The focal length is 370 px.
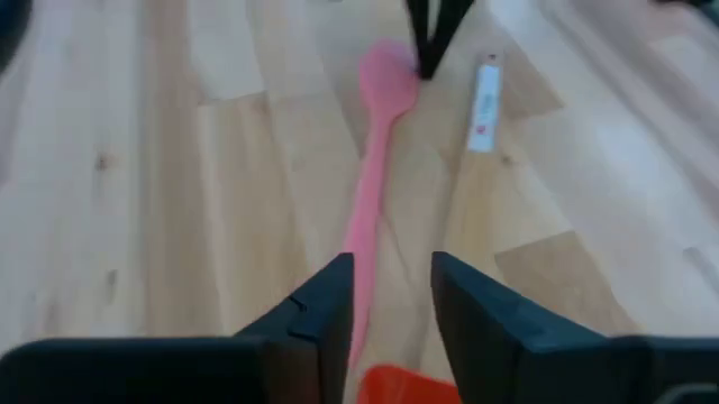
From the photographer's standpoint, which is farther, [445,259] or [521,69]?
[521,69]

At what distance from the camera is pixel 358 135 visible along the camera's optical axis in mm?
216

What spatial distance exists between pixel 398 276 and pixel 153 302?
0.380 ft

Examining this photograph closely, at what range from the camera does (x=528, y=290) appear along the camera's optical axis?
6.65 inches

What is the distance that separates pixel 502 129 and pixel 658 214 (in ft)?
0.299

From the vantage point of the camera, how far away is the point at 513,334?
60 mm

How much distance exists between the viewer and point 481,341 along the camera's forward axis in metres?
0.072

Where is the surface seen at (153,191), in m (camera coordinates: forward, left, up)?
(0.199, 0.115, 0.008)

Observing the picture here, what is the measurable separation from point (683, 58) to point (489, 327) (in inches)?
11.32

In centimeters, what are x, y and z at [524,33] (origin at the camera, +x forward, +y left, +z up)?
(25.9, -11.7, 12.4)

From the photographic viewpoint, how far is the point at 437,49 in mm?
217

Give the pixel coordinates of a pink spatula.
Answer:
(371, 191)

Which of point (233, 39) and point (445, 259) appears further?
point (233, 39)

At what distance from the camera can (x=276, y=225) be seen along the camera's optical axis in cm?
18.8

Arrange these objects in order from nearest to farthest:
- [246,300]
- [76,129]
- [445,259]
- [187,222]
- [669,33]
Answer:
[445,259] → [246,300] → [187,222] → [76,129] → [669,33]

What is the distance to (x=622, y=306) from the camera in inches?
6.47

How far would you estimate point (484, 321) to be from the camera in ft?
0.229

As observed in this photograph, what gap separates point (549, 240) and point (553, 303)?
3.2 centimetres
